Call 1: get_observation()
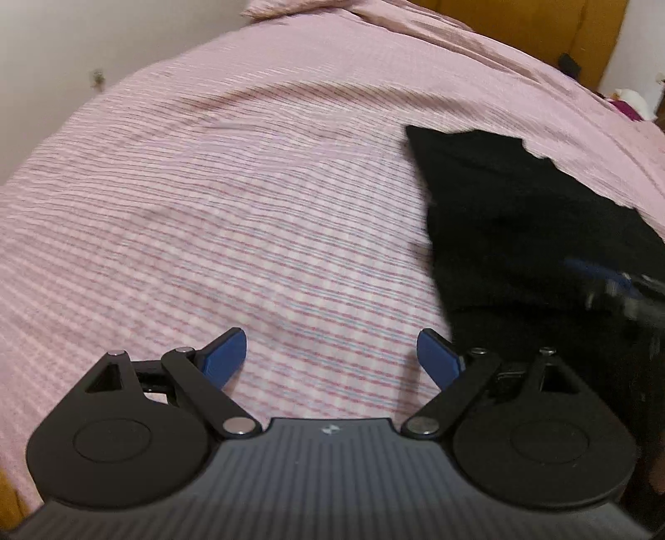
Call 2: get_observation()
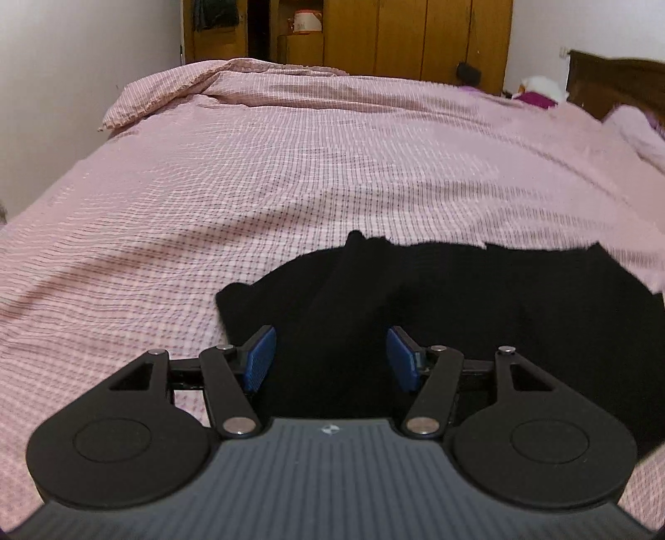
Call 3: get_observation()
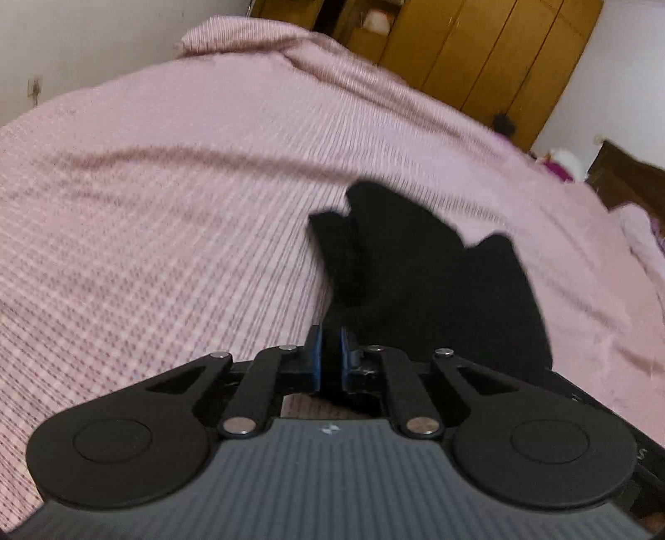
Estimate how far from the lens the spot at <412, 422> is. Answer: 6.1 cm
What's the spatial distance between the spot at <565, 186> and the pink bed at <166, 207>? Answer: 164.5 cm
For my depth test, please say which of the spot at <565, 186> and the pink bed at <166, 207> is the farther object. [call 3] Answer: the spot at <565, 186>
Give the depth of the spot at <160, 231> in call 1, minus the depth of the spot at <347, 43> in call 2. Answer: -194.7 cm
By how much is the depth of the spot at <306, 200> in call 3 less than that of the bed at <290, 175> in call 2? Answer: 5.8 cm
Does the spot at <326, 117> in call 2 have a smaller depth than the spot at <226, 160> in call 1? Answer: no
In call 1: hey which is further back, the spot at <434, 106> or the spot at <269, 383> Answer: the spot at <434, 106>
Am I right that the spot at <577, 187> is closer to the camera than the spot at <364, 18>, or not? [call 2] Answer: yes
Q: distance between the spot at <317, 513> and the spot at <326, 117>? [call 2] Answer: 69.5 cm
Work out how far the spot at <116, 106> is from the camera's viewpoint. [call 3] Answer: 34.2 cm
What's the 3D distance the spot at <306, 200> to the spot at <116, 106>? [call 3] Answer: 34.2 cm
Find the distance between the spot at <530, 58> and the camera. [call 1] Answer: 74.7 cm
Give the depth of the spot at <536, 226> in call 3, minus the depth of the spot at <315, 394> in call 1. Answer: 43.9 cm
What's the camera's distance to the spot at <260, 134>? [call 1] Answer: 27.0 cm
